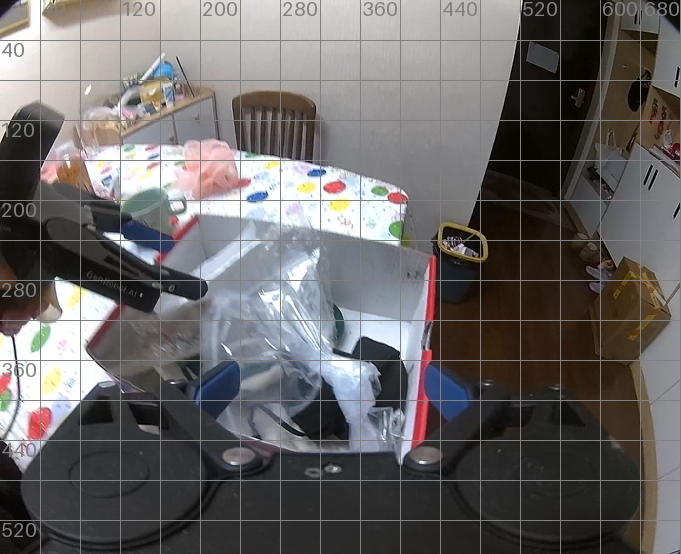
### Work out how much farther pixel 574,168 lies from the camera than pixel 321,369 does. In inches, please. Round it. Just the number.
73

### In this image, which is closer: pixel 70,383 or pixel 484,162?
pixel 70,383

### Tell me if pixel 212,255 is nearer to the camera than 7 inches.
no

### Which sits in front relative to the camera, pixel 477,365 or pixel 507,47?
pixel 507,47

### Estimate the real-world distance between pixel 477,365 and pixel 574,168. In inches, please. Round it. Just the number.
90

